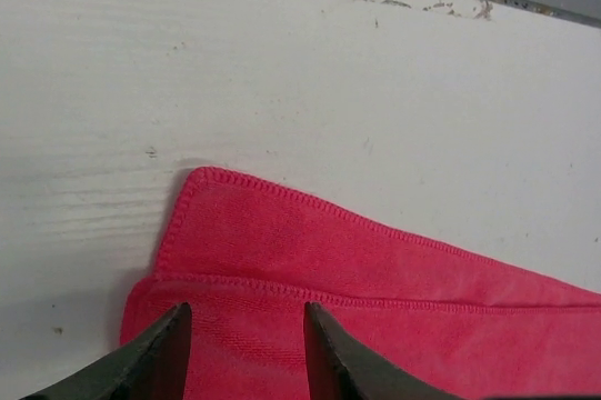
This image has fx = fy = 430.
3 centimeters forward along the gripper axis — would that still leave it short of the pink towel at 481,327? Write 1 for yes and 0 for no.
1
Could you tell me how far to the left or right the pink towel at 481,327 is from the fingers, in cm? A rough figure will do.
right by 16
